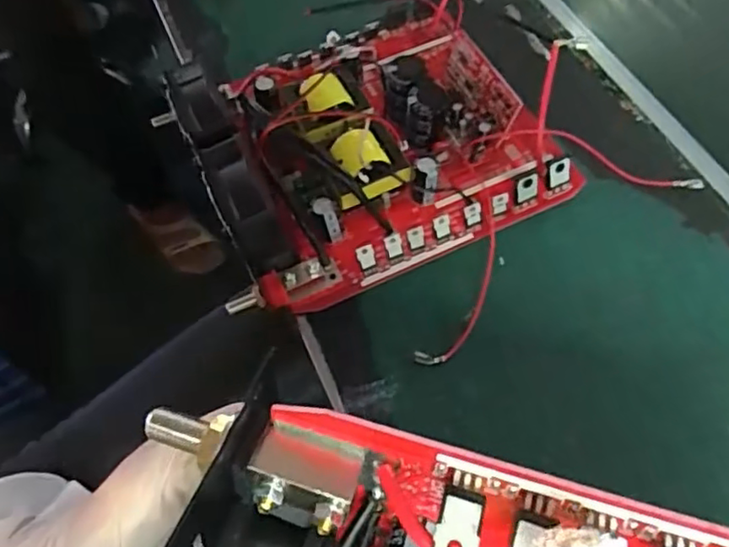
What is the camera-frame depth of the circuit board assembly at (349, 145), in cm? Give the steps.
Opposite edges: (212, 205), (504, 76)
True size across the view: about 19.6 cm
Apparent size = sqrt((504 - 212)^2 + (205 - 76)^2) = 319 px
Focal length: about 630 px
Depth = focal length * true size / apparent size = 630 * 19.6 / 319 = 38.7 cm
